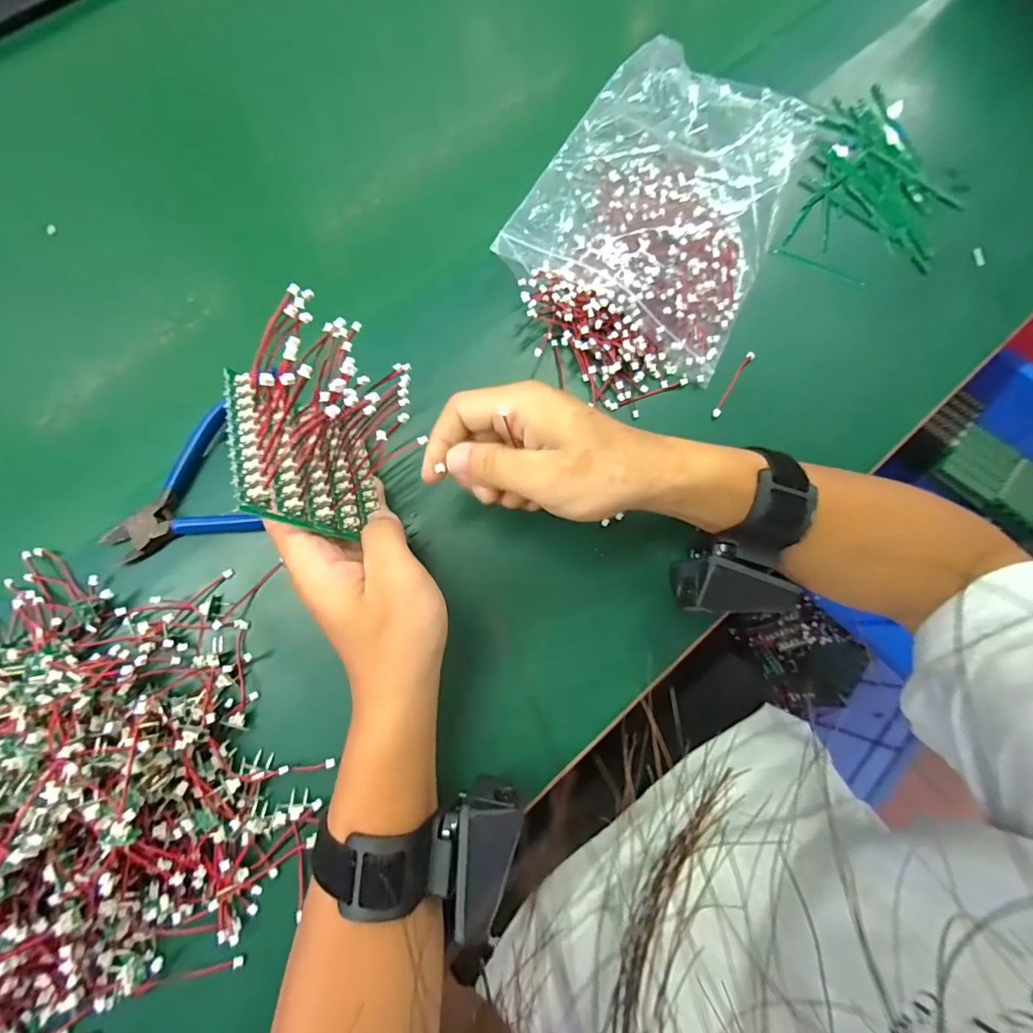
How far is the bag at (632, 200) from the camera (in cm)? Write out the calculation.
Edges: (757, 86), (606, 408)
Real span ≈ 25.4 cm
Span in pixels = √((757 − 606)² + (408 − 86)²) = 356 px
Focal length ≈ 490 px
Distance from the camera = focal length × real span / span in pixels = 490 × 25.4 / 356 = 35.0 cm
